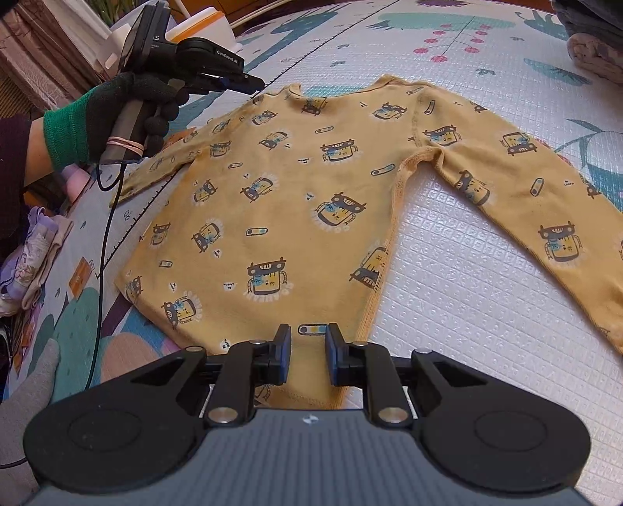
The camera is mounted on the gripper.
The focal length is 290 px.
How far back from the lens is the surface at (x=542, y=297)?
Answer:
around 13.0 cm
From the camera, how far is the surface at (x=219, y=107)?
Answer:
around 45.5 cm
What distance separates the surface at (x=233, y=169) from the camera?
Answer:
around 30.6 cm
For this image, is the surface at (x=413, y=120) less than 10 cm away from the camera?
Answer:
no
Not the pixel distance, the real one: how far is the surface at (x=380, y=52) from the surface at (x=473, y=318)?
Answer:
around 41.8 cm
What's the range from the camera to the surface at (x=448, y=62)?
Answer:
around 28.4 cm
